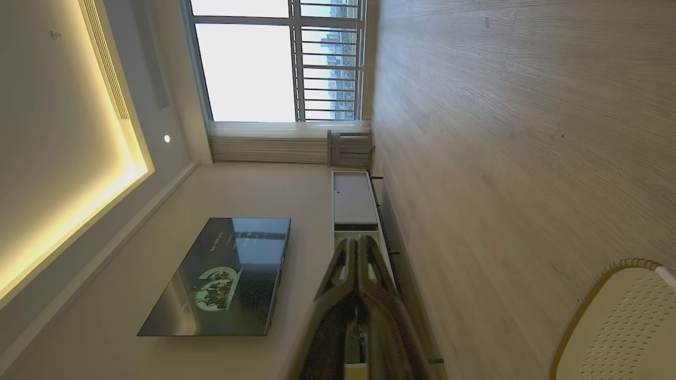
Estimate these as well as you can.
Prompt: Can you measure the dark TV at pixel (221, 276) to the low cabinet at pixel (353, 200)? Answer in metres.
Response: 1.12m

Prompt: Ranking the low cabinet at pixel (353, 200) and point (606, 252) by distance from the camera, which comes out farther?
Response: The low cabinet at pixel (353, 200)

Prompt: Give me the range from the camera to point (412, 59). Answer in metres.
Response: 1.94m

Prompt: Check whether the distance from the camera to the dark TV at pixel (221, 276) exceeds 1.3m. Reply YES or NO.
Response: YES

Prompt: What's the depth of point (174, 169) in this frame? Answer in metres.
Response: 3.98m

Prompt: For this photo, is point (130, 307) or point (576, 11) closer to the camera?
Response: Point (576, 11)

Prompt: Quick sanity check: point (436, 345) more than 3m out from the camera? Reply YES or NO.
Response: NO

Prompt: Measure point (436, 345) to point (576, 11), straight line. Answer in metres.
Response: 1.49m

